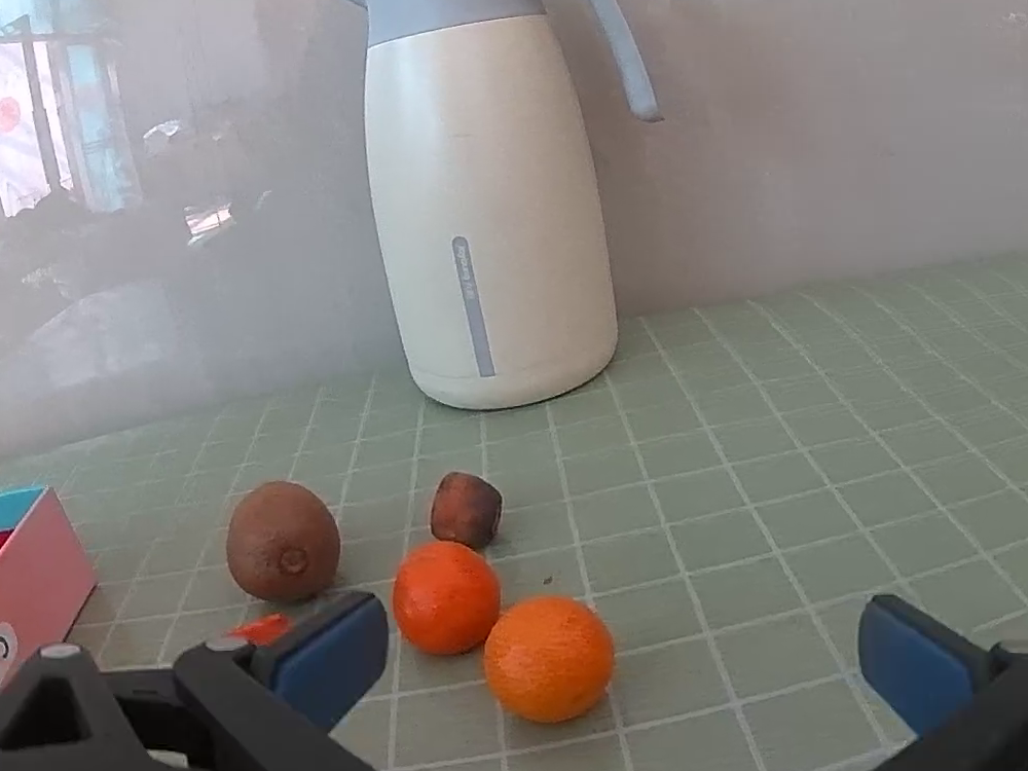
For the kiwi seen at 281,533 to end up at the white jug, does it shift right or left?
right
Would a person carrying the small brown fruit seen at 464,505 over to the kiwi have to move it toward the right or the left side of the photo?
left
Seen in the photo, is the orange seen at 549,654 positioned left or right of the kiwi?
right
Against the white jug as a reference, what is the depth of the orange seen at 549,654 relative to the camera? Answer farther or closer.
closer
